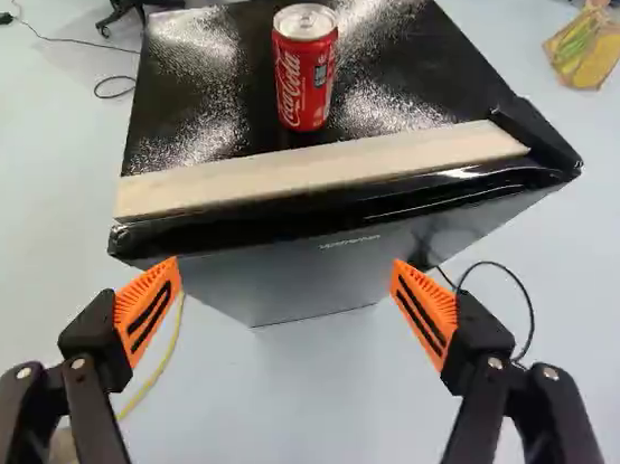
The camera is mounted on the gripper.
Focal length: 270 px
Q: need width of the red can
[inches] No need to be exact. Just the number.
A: 2
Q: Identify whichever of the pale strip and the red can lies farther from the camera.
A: pale strip
